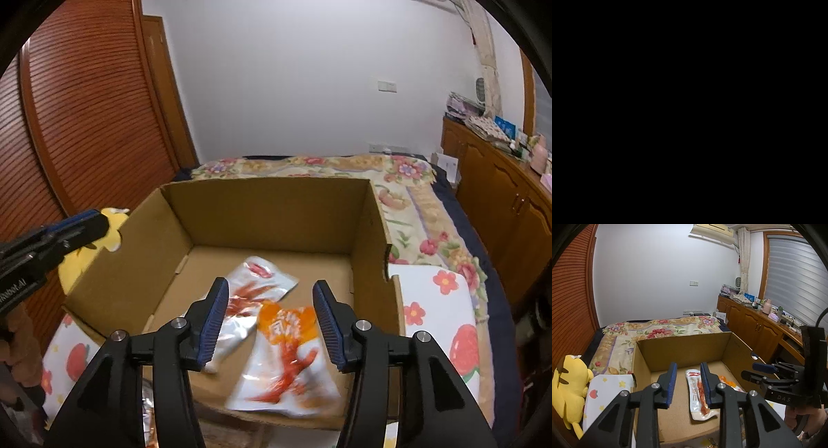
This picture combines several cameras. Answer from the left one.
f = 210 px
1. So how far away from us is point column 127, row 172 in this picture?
That's 80.8 centimetres.
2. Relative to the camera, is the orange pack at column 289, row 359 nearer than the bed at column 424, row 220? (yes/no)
Yes
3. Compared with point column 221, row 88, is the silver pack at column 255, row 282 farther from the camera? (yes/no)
No
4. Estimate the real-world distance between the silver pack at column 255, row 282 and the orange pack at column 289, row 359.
It's about 10.9 centimetres.
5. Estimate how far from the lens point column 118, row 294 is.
Somewhere near 21.5 centimetres.
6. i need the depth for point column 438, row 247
That's 56.6 centimetres.
